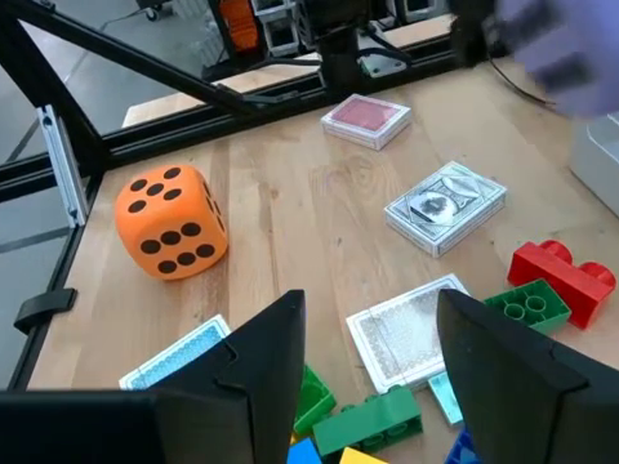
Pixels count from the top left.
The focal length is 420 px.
* **distance, fingertips to the small green brick at 316,404:** 7.0 inches
